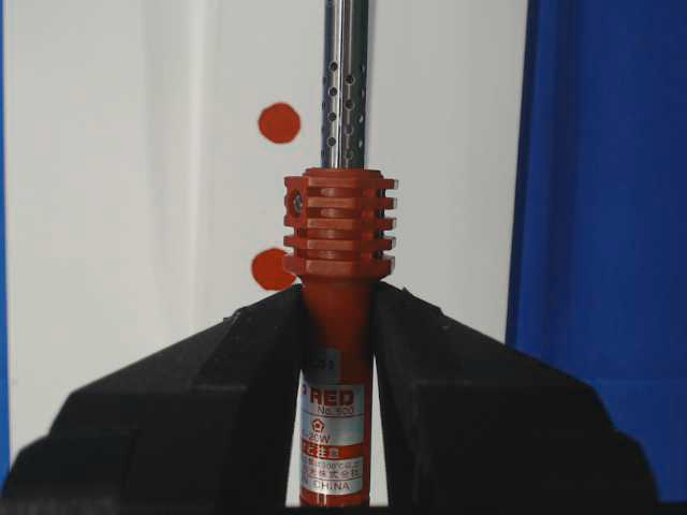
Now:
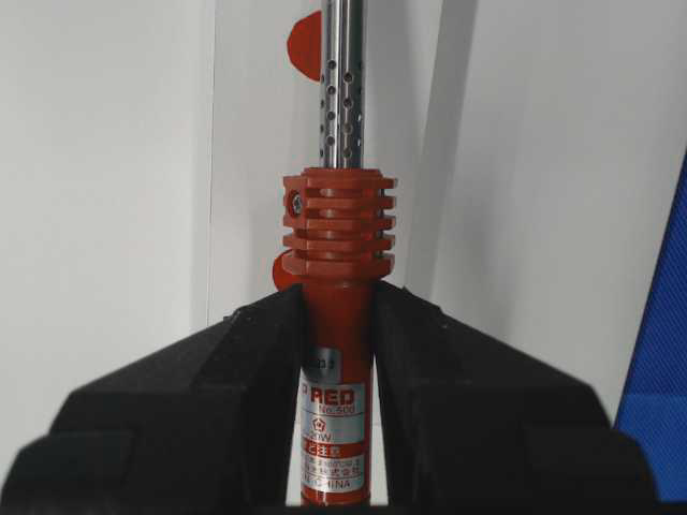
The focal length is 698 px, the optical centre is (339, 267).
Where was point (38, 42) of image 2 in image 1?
[106, 123]
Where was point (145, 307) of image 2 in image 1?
[166, 307]
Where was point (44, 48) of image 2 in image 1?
[109, 127]
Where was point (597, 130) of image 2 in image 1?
[467, 173]
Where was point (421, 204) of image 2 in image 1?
hidden
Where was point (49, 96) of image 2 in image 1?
[110, 157]
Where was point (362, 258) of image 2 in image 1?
moved
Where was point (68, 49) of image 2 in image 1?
[124, 127]
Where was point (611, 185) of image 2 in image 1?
[482, 210]
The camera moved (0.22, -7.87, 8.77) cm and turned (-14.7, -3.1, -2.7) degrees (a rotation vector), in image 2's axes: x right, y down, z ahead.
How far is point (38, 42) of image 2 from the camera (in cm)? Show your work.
Match in image 1: (106, 123)
Lens distortion: small
Corrected for the turn = (106, 123) rotated by (14.7, 3.1, 2.7) degrees = (140, -86)
Shift in y = -86 - 42 = -128 px
Pixels from centre = -86 - 267 = -353 px
Depth = (focal length * move down - pixels from centre * move ahead) / shift = (698 * (-7.87) - (-353) * 8.77) / (-128) = (-5493.26 - (-3095.81)) / (-128) = -2397.45 / (-128) = 18.7 cm
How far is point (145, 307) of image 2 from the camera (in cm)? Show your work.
Match in image 1: (166, 307)
Lens distortion: small
Corrected for the turn = (166, 307) rotated by (14.7, 3.1, 2.7) degrees = (205, 119)
Shift in y = 119 - 307 = -188 px
Pixels from centre = 119 - 267 = -148 px
Depth = (focal length * move down - pixels from centre * move ahead) / shift = (698 * (-7.87) - (-148) * 8.77) / (-188) = (-5493.26 - (-1297.96)) / (-188) = -4195.3 / (-188) = 22.3 cm
